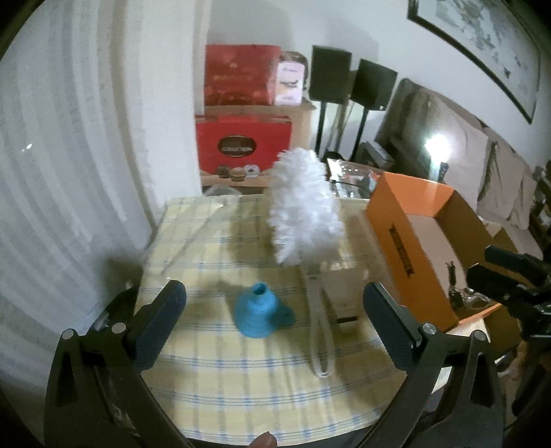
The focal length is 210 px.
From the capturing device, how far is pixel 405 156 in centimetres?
78.5

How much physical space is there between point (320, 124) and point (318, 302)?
0.810 metres

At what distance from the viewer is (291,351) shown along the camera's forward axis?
0.216 metres

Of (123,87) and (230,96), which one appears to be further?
(230,96)

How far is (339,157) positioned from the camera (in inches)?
39.18

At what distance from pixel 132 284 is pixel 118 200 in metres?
0.244

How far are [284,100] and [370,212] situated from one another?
493mm

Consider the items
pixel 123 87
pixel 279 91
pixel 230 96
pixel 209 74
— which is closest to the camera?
pixel 123 87

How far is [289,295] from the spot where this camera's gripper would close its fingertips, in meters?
0.155

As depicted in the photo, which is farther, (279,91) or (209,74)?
(279,91)

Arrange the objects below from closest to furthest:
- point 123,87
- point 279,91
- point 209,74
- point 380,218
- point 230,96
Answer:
point 123,87
point 380,218
point 209,74
point 230,96
point 279,91

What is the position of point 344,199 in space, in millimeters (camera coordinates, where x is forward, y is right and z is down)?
(432, 150, -50)

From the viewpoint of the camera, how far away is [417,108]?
767 millimetres

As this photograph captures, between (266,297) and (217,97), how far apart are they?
60.2cm

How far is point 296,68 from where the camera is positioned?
22.33 inches

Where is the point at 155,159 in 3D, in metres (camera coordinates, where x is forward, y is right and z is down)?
(0.322, -0.208, -0.110)

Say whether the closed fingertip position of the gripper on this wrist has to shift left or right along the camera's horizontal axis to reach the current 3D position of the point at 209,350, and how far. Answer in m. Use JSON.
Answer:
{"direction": "left", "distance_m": 0.075}

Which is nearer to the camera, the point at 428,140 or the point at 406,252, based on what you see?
the point at 406,252

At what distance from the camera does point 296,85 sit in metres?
0.608

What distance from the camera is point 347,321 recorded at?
0.740 ft

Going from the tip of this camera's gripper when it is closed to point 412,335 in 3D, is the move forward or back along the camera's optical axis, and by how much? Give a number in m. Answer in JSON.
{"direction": "back", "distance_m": 0.073}

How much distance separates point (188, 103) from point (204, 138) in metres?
0.172

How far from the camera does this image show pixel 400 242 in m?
0.282

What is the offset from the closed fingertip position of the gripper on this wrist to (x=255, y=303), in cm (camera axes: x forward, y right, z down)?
(7.6, -1.9, 4.8)

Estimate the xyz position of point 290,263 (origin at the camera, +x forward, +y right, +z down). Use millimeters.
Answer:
(229, 18, 45)

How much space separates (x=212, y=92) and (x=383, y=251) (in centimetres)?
62.0

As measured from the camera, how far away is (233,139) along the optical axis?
1.927 ft
